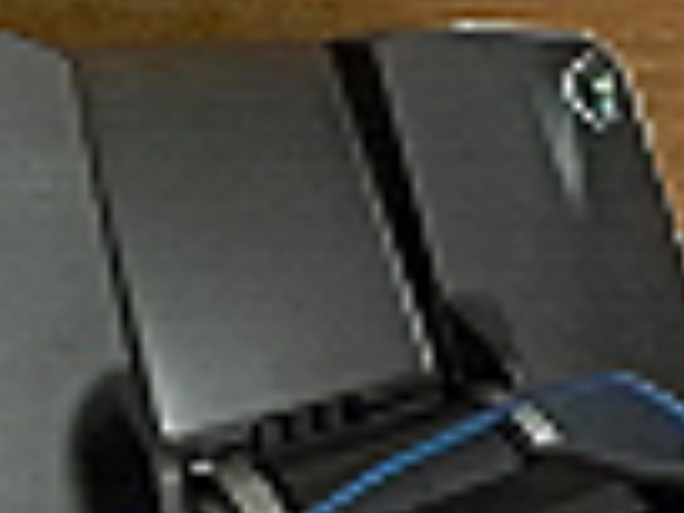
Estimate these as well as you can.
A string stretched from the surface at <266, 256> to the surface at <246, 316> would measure 4cm.
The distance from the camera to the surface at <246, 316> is 55cm.
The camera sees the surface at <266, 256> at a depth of 57cm.
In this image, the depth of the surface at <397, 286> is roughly 59cm.
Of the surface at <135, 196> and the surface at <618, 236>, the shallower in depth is the surface at <135, 196>.
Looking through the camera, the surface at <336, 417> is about 56cm away.
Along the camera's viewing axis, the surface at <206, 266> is 55cm out.
